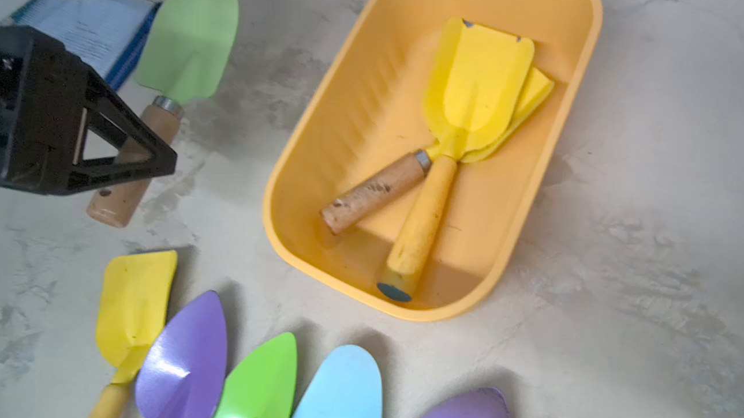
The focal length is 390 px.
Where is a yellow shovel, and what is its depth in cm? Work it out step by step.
Location: (484, 59)
Endpoints: (429, 253), (492, 29)
Span in the image = √((492 − 429)² + (253 − 29)²) = 233 px
True span ≈ 16.9 cm
Distance = focal length × true span / span in the image = 390 × 16.9 / 233 = 28.3 cm
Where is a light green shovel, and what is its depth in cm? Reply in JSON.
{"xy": [191, 37], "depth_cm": 30.0}
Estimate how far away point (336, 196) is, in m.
0.309
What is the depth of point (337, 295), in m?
0.301
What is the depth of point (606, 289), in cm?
25.8
